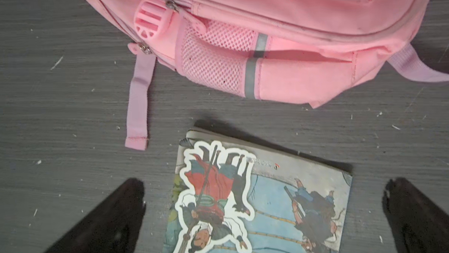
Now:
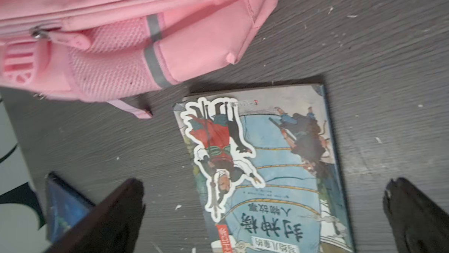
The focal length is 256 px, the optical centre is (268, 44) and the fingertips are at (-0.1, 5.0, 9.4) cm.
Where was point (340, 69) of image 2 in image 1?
[369, 166]
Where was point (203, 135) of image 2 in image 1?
[200, 181]
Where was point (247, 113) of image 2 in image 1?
[261, 173]
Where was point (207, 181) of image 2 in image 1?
[181, 231]
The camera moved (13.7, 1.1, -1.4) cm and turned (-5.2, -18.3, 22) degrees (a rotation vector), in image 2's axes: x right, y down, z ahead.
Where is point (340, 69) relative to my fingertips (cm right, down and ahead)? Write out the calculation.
In image 1: (369, 166)
Lens distortion: small
With the camera's turn undone = (369, 166) rotated by (5.2, 18.3, -22) degrees = (520, 91)
Disparity in x = 520 - 340 = 180 px
Pixels from centre = 520 - 268 = 252 px
Depth = (focal length * move right - pixels from centre * move ahead) / disparity = (256 * 13.7 - 252 * (-1.4)) / 180 = (3507.2 - (-352.8)) / 180 = 3860 / 180 = 21.4 cm
Right of the camera = (x - centre x) * depth / focal length = (340 - 268) * 21.4 / 256 = 6.0 cm
Down from the camera = (y - centre y) * depth / focal length = (69 - 44) * 21.4 / 256 = 2.1 cm
From the fingertips = (right, down, depth) - fingertips = (6.0, 2.1, 21.4) - (-0.1, 5.0, 9.4) = (6.1, -2.9, 12.0) cm
Between the fingers? no
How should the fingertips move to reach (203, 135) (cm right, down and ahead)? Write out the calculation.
In image 1: (200, 181)
Lens distortion: small
With the camera's turn undone = (200, 181) rotated by (5.2, 18.3, -22) degrees = (332, 152)
Disparity in x = 332 - 203 = 129 px
Pixels from centre = 332 - 268 = 64 px
Depth = (focal length * move right - pixels from centre * move ahead) / disparity = (256 * 13.7 - 64 * (-1.4)) / 129 = (3507.2 - (-89.6)) / 129 = 3596.8 / 129 = 27.9 cm
Right of the camera ≈ -7.0 cm
Down from the camera ≈ 9.3 cm
From the fingertips = (right, down, depth) - fingertips = (-7.0, 9.3, 27.9) - (-0.1, 5.0, 9.4) = (-6.9, 4.3, 18.5) cm
Between the fingers? no
